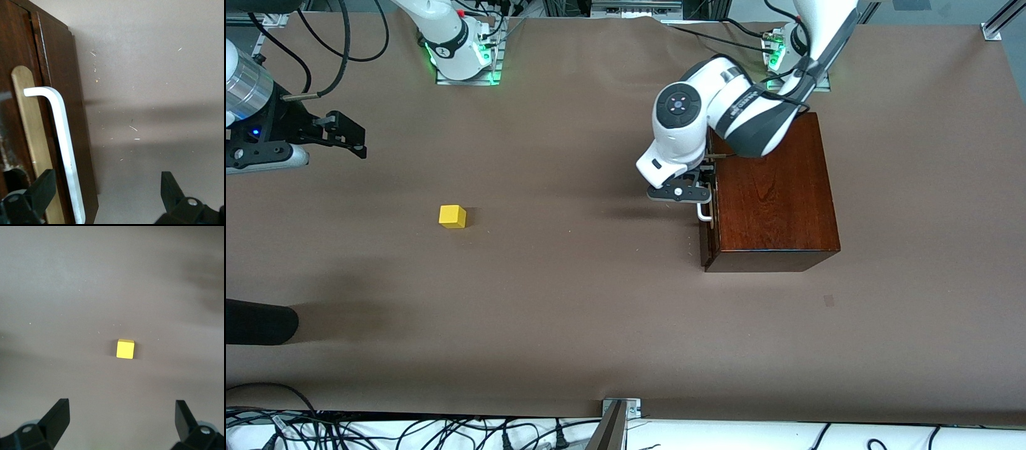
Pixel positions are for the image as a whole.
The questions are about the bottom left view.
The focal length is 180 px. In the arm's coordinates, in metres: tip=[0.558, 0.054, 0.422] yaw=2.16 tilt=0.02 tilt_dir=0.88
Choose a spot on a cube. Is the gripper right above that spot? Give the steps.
Cube: pixel (124, 349)
Spot straight below the gripper: (130, 340)
Gap right in the image ≈ -0.018 m
Gap up in the image ≈ -0.024 m
Image right, in the arm's axes = (cos(yaw), sin(yaw)) = (cos(2.16), sin(2.16)) = (-0.556, 0.831)
Image up, in the arm's axes = (-sin(yaw), cos(yaw)) = (-0.831, -0.556)
Move = gap right * image right + gap up * image up = -0.018 * (-0.556, 0.831) + (-0.024) * (-0.831, -0.556) = (0.030, -0.002) m
New position = tip + move = (0.558, 0.054) + (0.030, -0.002) = (0.588, 0.052) m
Distance to move = sqrt(0.030^2 + (-0.002)^2) = 0.030 m
Lined up (within 0.02 m)? 0.030 >= 0.02, so no
